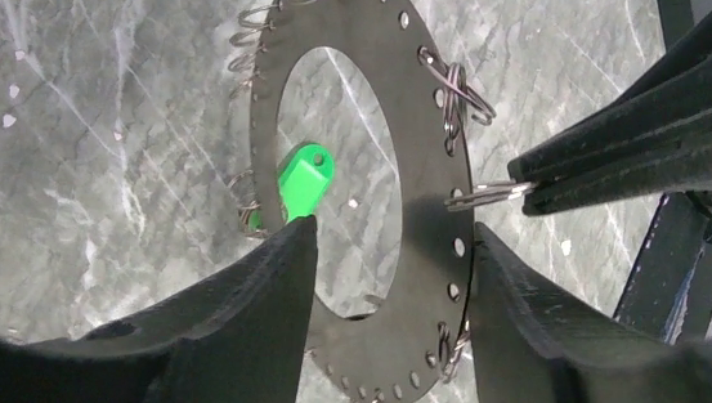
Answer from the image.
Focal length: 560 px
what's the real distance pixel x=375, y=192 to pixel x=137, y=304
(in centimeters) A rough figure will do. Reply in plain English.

Going straight from pixel x=375, y=192 to pixel x=137, y=304 covers 12 centimetres.

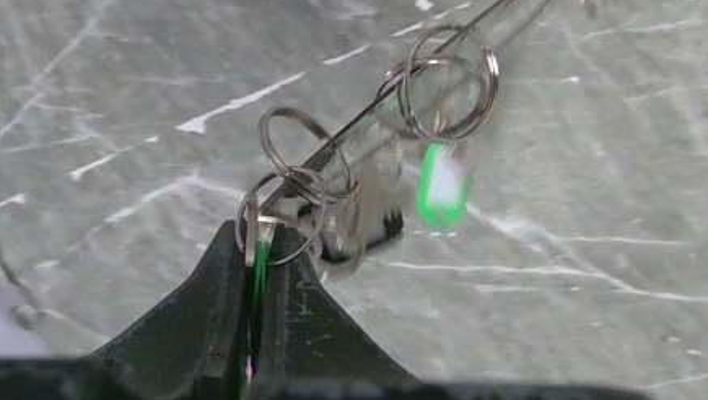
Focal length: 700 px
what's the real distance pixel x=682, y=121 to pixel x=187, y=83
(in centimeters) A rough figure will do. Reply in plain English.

Going straight from pixel x=682, y=121 to pixel x=187, y=83 covers 26 centimetres.

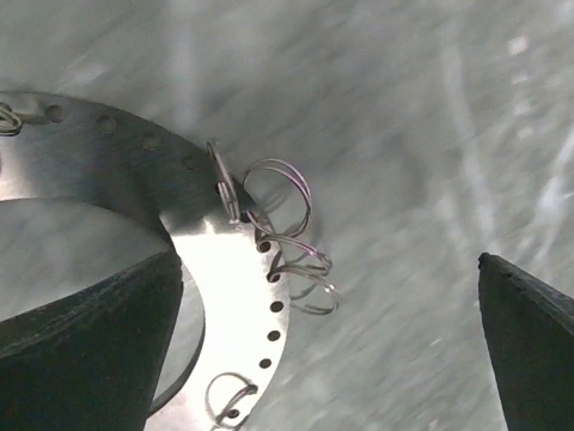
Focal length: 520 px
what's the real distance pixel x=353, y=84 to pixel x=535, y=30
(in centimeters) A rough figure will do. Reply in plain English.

Going straight from pixel x=353, y=84 to pixel x=535, y=30 covers 6 centimetres.

